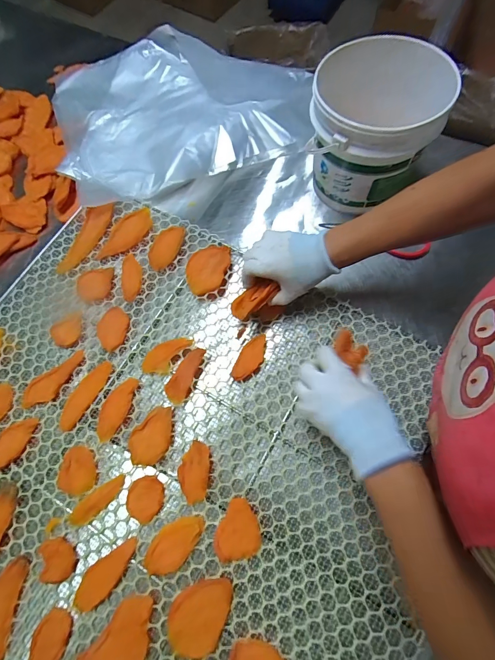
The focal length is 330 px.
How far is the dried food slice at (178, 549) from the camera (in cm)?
43.3
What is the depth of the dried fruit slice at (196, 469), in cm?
46.3
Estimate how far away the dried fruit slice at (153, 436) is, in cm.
48.0
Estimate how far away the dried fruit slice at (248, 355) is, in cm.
51.6
